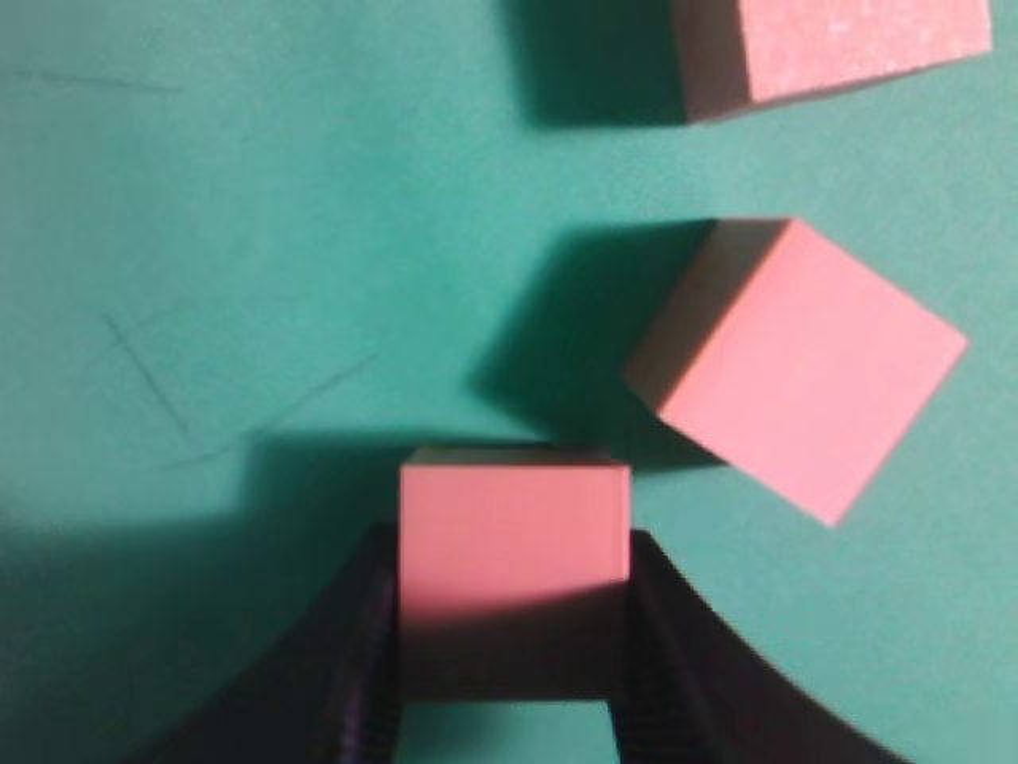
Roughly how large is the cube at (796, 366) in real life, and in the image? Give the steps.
Actual size ≈ 3.8 cm
Edge pixels: (679, 284), (900, 438)
Size in the image = sqrt((900 - 679)^2 + (438 - 284)^2) = 269 px
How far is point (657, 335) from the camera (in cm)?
12.1
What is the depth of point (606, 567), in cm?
10.1
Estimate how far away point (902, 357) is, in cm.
10.1
